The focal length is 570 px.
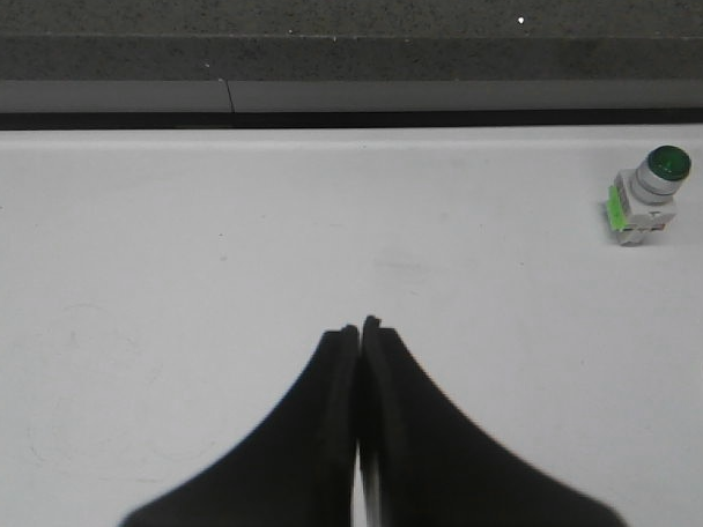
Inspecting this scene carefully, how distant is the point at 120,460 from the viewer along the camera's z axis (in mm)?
336

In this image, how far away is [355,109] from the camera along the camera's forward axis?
17.78 inches

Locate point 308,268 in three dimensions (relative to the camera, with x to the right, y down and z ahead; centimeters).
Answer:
(-3.0, 0.4, 39.8)

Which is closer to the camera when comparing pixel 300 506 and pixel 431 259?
pixel 300 506

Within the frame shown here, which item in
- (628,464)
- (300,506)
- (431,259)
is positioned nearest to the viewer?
(300,506)

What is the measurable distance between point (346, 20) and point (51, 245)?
0.841 ft

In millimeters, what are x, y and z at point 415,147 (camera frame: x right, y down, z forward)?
(52, -93, 451)

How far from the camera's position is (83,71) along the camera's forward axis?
0.39 metres

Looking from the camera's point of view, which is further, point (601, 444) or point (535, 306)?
point (535, 306)

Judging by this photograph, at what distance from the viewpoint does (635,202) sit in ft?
1.22

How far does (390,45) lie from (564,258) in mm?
193

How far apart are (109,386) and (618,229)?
35.2cm

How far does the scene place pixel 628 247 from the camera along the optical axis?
411mm

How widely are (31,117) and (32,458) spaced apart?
0.871 ft

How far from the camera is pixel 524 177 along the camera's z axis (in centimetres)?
43.9

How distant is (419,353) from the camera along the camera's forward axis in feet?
1.22

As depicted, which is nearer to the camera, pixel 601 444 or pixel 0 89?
pixel 601 444

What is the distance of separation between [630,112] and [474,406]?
0.943 ft

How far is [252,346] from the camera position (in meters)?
0.37

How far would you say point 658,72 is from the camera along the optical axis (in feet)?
1.31

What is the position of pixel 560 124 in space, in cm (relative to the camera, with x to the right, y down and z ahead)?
(17.2, -11.5, 46.4)

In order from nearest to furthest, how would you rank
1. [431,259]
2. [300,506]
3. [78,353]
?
[300,506] < [78,353] < [431,259]

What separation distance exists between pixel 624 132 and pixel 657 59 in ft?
0.27
